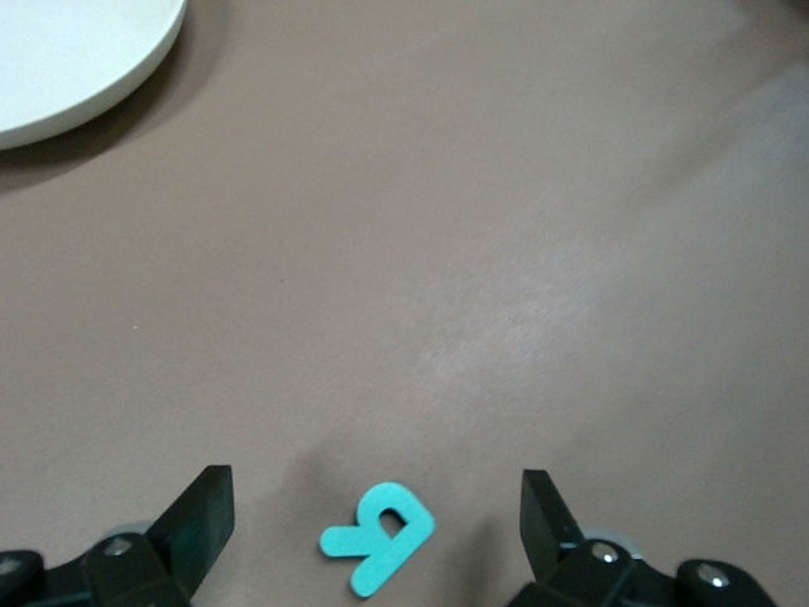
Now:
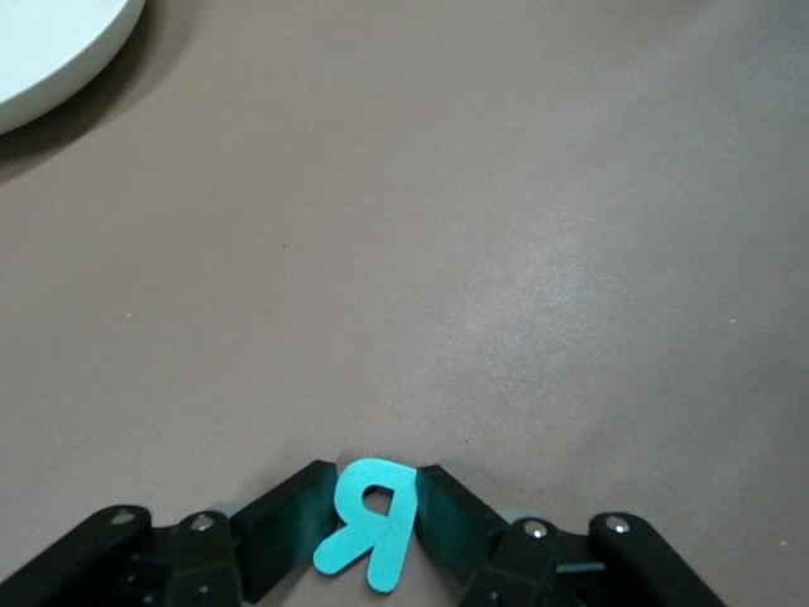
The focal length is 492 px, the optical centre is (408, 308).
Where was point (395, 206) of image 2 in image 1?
[386, 255]
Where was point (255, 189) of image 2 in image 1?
[261, 223]
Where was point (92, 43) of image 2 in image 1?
[125, 73]
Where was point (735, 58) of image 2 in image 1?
[700, 155]
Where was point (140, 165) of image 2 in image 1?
[155, 187]
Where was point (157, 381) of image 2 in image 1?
[153, 394]
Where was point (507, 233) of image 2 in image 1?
[483, 292]
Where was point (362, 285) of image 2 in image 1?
[349, 325]
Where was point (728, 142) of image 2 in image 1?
[686, 230]
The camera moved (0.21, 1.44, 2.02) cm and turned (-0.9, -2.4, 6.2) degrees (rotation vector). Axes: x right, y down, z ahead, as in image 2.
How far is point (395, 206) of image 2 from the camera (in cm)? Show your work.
Match in image 1: (386, 255)
Lens distortion: small
Without the rotation = (386, 255) rotated by (0.9, 2.4, -6.2) degrees = (401, 249)
Shift in y = 249 - 206 = 43 px
Pixels from centre = 249 - 308 = -59 px
Depth = (focal length * move down - pixels from centre * move ahead) / shift = (492 * 1.44 - (-59) * 2.02) / 43 = (708.48 - (-119.18)) / 43 = 827.66 / 43 = 19.2 cm
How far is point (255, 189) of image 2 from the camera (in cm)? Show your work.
Match in image 1: (261, 223)
Lens distortion: small
Without the rotation = (261, 223) rotated by (0.9, 2.4, -6.2) degrees = (274, 231)
Shift in y = 231 - 189 = 42 px
Pixels from centre = 231 - 308 = -77 px
Depth = (focal length * move down - pixels from centre * move ahead) / shift = (492 * 1.44 - (-77) * 2.02) / 42 = (708.48 - (-155.54)) / 42 = 864.02 / 42 = 20.6 cm
